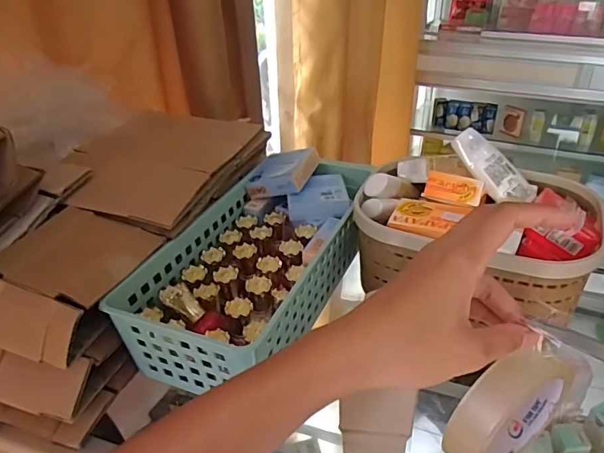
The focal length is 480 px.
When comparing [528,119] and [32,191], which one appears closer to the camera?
[32,191]

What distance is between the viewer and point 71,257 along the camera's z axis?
1.326ft

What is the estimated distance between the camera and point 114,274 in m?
0.382

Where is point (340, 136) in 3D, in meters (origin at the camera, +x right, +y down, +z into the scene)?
(0.094, -0.217, 1.166)

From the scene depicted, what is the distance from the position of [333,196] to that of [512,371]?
0.264 meters

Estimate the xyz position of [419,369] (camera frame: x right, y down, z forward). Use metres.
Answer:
(0.057, 0.070, 0.226)

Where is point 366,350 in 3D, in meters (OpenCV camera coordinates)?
(0.032, 0.061, 0.231)

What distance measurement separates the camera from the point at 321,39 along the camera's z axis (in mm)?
1013

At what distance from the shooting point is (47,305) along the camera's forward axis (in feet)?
1.157

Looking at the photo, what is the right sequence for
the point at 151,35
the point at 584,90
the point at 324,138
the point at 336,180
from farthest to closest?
the point at 584,90, the point at 324,138, the point at 151,35, the point at 336,180

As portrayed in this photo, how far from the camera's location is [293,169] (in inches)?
19.68

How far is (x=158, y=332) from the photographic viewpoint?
364 mm

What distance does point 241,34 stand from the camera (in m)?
0.794

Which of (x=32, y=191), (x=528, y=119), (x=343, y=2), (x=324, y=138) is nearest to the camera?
(x=32, y=191)

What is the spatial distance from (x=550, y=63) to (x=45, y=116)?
1.499 metres

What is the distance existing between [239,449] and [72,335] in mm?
176

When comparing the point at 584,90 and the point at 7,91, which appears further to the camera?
the point at 584,90

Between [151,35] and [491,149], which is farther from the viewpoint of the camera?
[151,35]

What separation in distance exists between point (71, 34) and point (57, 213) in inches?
12.98

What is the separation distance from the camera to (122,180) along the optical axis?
20.34 inches

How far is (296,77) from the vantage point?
1.067m

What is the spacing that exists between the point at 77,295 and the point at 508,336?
0.984 ft

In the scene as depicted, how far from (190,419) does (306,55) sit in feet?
3.021
